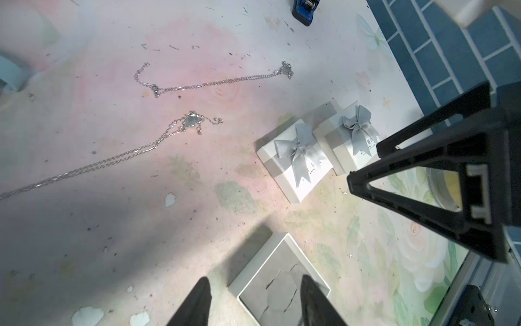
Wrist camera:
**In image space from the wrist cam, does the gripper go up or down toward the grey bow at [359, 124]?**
up

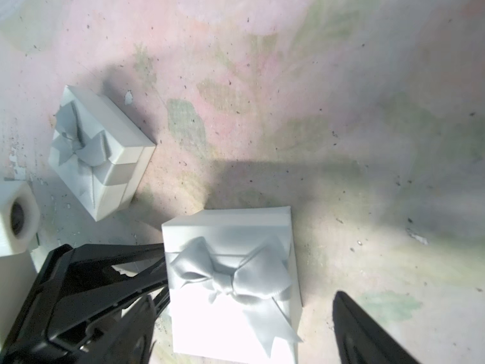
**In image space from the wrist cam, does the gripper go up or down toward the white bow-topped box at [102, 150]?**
up

